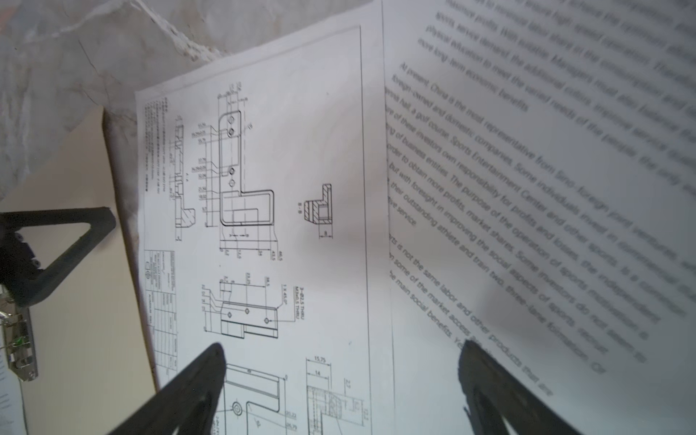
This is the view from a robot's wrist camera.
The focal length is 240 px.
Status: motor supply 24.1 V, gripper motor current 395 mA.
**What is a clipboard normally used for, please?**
Holding papers while writing

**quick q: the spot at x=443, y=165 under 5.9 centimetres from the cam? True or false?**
false

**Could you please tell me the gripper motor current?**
The gripper motor current is 395 mA.

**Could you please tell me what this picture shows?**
It shows a sheet with a technical drawing and a page of printed text lying on a marbled surface, next to a clipboard.

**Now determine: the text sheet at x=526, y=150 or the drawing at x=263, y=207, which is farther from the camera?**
the drawing

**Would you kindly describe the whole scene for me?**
Printed papers lie on a grey marbled surface, one with technical drawings of parts and another with paragraphs of English text. At the left is a tan clipboard with a metal clip, with a black angular object over it. Two dark, blurry gripper fingers reach in from the bottom edge.

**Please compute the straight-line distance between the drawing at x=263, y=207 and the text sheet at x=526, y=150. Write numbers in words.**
fourteen centimetres

